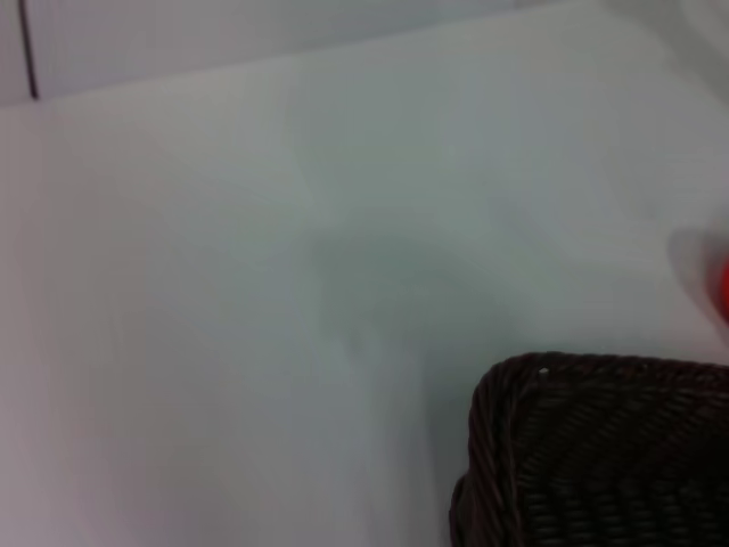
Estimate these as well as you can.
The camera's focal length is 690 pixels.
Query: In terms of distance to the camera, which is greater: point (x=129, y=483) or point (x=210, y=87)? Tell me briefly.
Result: point (x=210, y=87)
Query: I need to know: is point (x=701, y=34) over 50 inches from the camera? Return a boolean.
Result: False
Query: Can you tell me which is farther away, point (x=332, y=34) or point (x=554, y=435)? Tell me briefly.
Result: Point (x=332, y=34).
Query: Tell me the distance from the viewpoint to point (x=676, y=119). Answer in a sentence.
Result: It's 19.4 inches away.
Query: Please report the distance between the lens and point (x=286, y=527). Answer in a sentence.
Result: It's 13.0 inches away.
